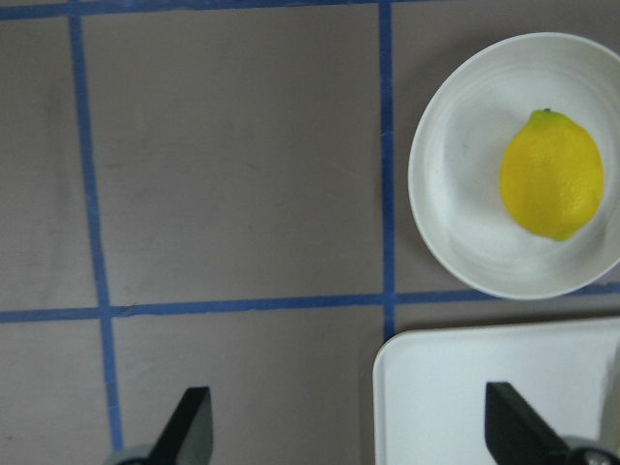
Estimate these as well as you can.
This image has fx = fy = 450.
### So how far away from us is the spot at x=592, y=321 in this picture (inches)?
15.0 in

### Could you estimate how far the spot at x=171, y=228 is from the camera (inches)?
14.3 in

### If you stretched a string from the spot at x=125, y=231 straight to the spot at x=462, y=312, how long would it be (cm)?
28.6 cm

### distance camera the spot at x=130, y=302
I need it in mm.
372 mm

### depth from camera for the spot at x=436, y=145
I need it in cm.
35.2 cm

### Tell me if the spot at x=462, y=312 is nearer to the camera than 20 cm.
no

